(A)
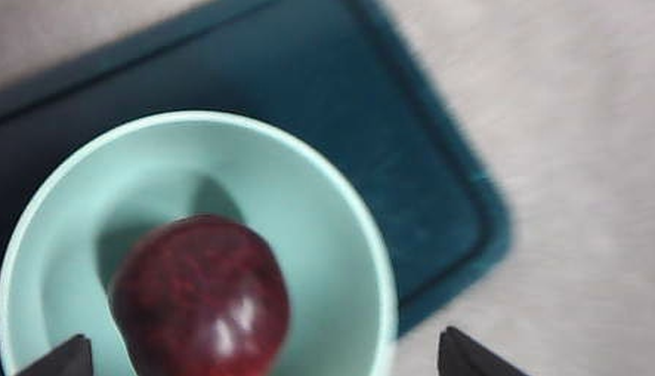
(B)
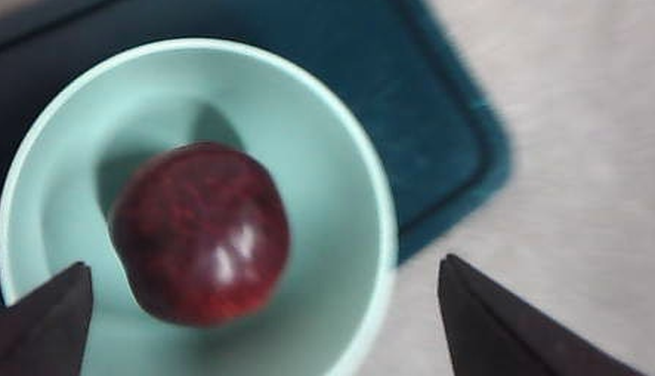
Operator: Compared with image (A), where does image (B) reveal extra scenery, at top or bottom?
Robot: bottom
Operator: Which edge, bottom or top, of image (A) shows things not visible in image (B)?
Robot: top
